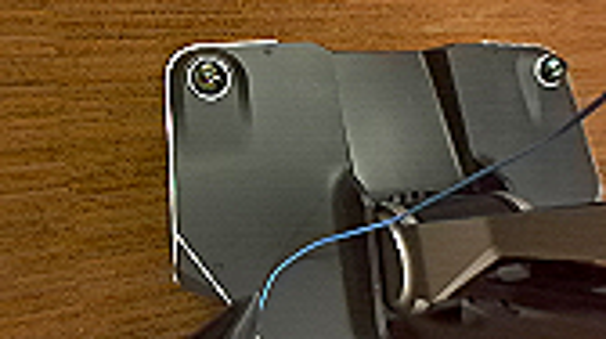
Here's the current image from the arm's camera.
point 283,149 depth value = 423 millimetres
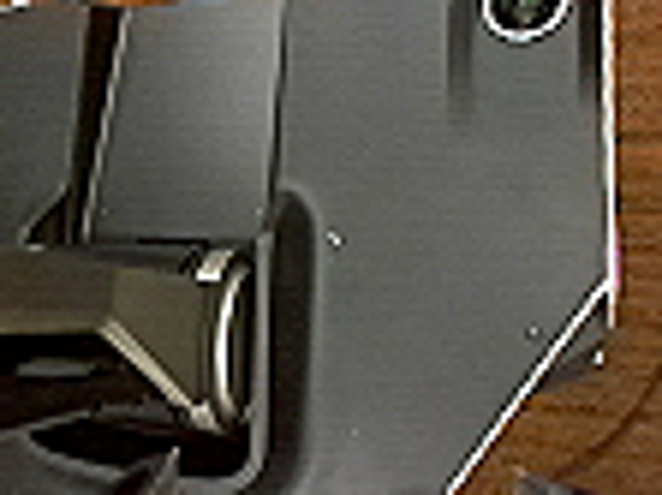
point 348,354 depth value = 394 millimetres
